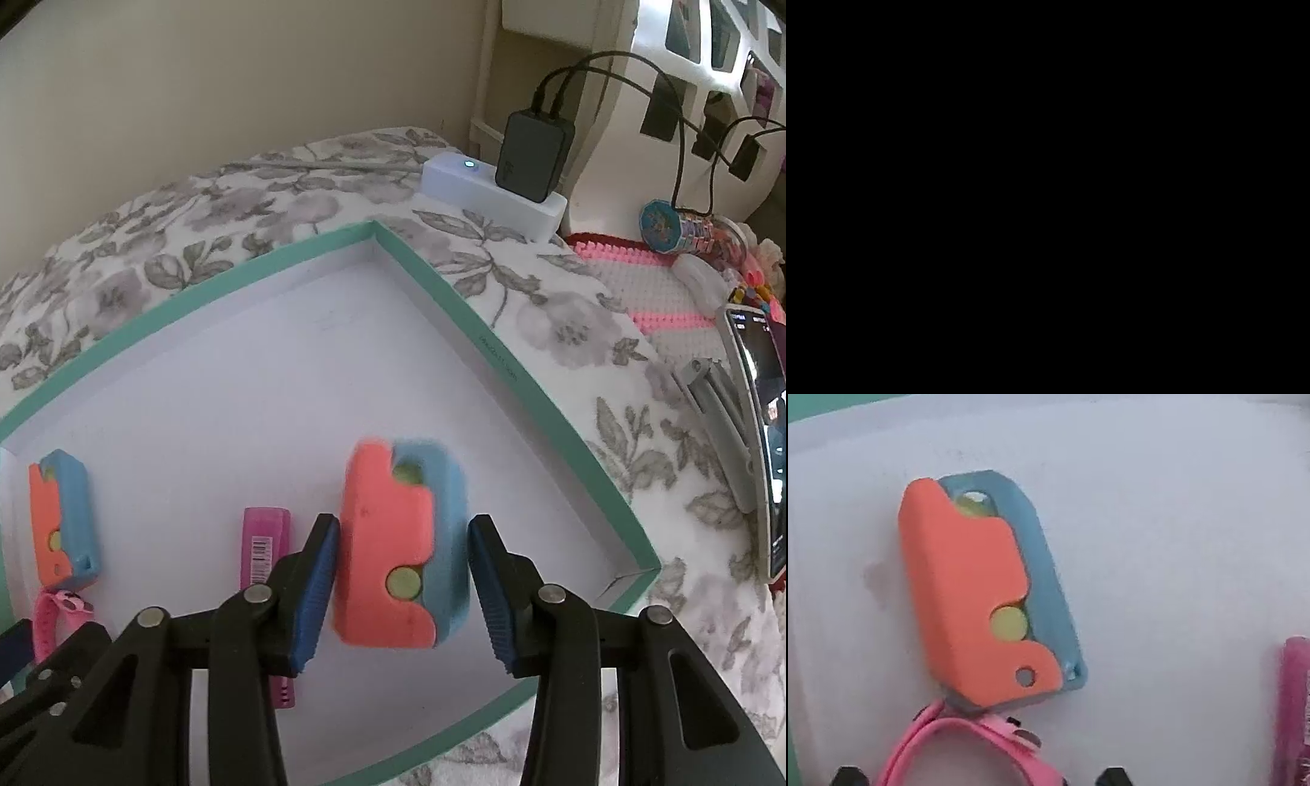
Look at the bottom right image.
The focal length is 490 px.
Operator: Can the hand, opened 9 centimeters, get around the orange-and-blue toy seen at (985, 594)? Yes or no?
Robot: Yes
Operator: What's the camera's distance to the orange-and-blue toy seen at (985, 594) (centimetres)?
Robot: 12.7 centimeters
